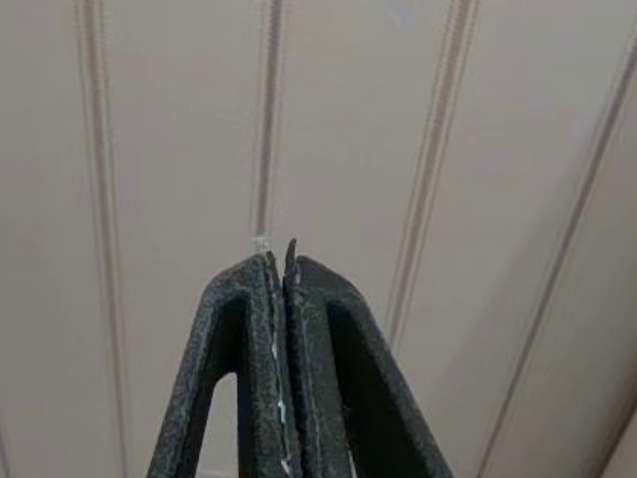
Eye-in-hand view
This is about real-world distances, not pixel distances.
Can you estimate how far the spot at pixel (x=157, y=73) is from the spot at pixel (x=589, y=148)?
30.3 centimetres
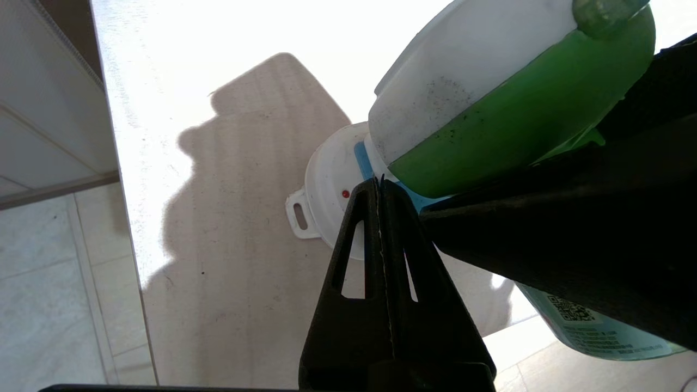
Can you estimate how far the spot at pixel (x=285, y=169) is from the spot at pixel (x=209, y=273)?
5.4 centimetres
